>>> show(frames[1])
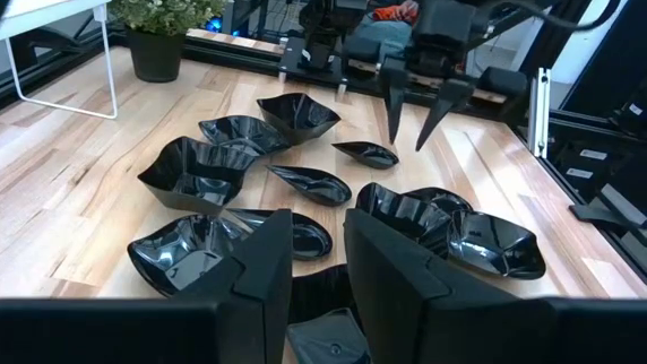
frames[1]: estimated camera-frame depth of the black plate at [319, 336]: 260 mm
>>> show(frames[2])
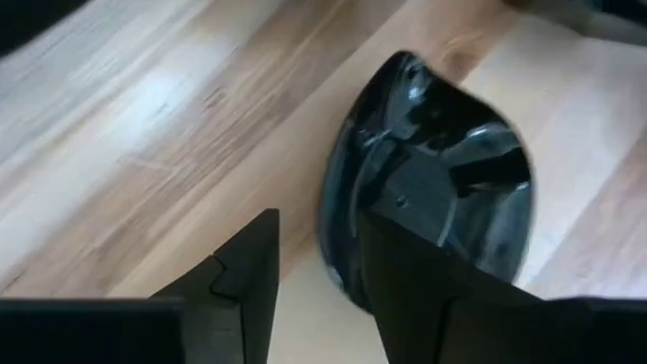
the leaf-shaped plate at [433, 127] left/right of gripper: right
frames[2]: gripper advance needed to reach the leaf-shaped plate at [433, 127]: 36 mm
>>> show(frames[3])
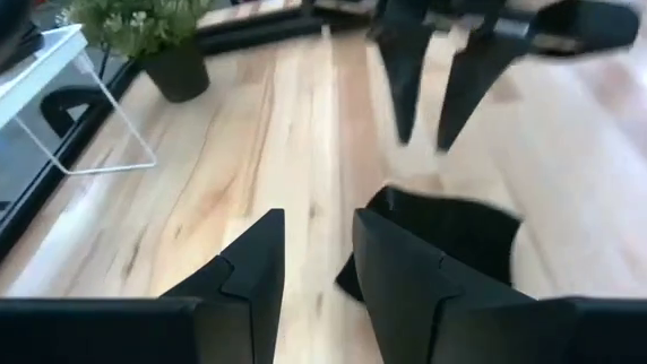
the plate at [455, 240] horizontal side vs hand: right
